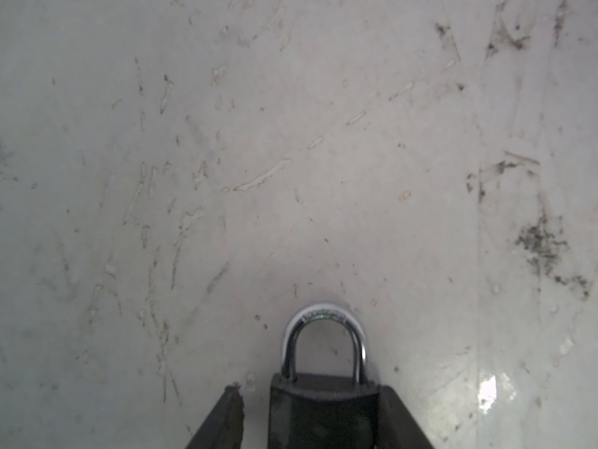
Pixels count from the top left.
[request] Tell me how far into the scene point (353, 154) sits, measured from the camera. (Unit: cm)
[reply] 9.8 cm.
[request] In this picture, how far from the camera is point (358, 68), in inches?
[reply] 3.9 in.
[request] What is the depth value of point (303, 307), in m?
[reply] 0.098 m.
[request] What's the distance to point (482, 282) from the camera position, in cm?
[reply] 9.3 cm.
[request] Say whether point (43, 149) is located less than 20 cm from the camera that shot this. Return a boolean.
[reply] True
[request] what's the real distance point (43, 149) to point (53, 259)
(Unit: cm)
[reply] 3.5 cm.
